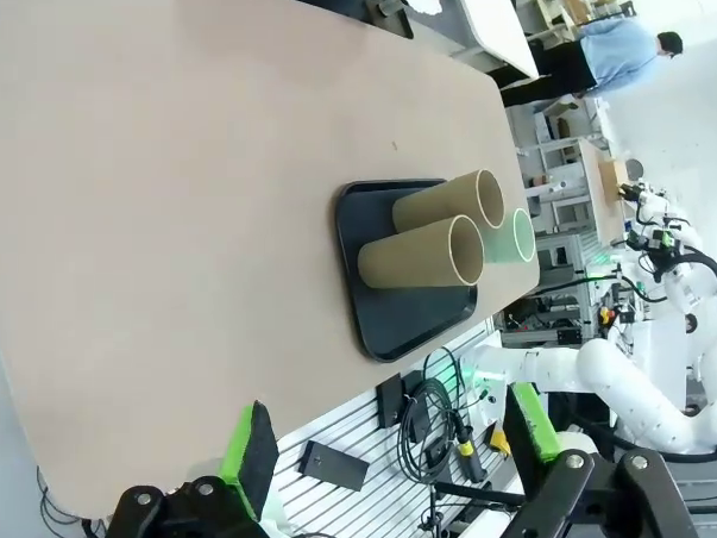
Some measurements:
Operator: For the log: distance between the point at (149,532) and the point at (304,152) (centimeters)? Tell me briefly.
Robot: Around 52.7 centimeters, point to point.
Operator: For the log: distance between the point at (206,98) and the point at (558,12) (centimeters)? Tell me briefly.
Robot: Around 441.1 centimeters, point to point.
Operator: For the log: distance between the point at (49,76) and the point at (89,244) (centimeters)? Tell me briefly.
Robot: Around 18.0 centimeters, point to point.
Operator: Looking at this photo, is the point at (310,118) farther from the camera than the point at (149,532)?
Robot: yes
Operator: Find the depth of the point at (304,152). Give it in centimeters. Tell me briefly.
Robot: Depth: 55.7 centimeters.
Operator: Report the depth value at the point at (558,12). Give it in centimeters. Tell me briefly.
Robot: Maybe 346.5 centimeters.
